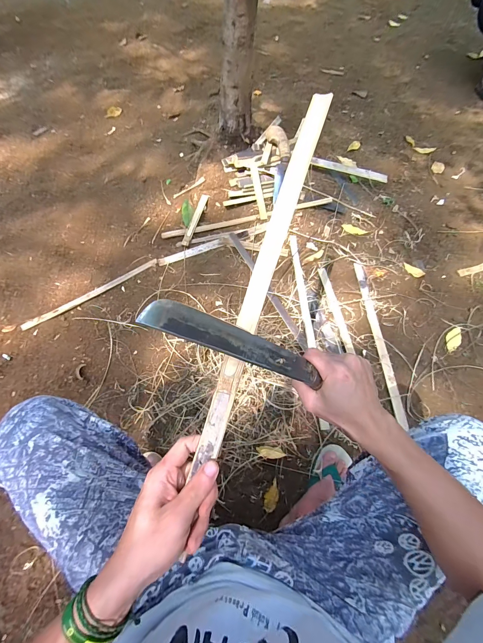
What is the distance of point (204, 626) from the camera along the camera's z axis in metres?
0.320

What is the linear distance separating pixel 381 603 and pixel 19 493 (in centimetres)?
50.8

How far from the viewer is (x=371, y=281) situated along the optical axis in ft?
3.380

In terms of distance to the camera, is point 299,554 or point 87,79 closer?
point 299,554

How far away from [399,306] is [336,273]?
0.240 metres

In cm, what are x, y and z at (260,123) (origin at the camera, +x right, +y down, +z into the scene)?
(9.6, -100.6, 145.6)

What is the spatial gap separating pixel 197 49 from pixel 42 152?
1.393 metres

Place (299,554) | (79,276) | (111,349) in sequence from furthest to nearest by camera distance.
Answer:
(79,276)
(111,349)
(299,554)

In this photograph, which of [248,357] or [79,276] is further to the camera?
[79,276]

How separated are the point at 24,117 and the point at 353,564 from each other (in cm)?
224.6

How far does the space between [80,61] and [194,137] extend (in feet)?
4.100

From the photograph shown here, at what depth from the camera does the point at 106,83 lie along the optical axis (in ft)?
5.626

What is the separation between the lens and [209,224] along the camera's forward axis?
3.614 feet

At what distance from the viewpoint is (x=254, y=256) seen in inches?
40.37

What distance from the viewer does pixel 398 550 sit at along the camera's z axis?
388 millimetres

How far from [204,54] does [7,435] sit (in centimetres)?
250.5

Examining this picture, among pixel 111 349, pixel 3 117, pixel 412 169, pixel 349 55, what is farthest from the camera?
pixel 349 55

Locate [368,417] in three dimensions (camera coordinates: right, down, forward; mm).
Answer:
(153, 115, 347)

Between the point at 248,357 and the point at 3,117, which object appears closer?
the point at 248,357

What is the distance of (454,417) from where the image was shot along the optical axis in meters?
0.426

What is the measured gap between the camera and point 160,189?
47.12 inches

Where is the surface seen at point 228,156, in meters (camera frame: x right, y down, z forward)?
(-0.049, -0.642, 1.121)

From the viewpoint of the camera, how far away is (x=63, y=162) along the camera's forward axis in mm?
1330
